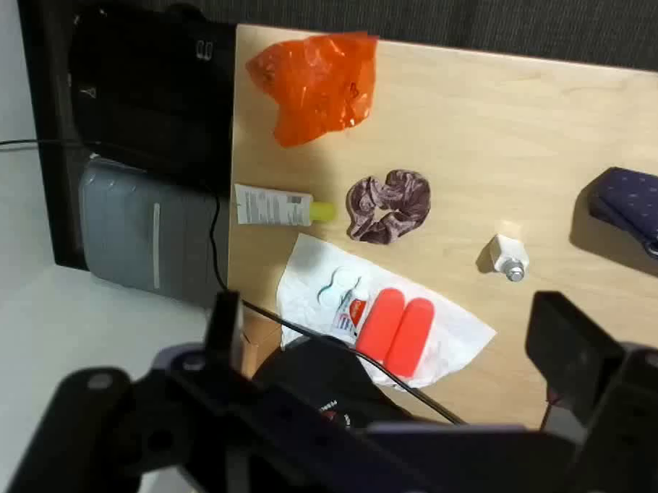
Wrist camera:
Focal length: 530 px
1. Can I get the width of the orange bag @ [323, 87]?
around 11.9 cm
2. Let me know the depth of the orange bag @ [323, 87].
around 56.4 cm
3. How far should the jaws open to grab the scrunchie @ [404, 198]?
around 9.7 cm
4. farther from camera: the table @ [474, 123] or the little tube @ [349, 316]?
the little tube
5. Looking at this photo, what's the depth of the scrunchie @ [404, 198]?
around 59.7 cm
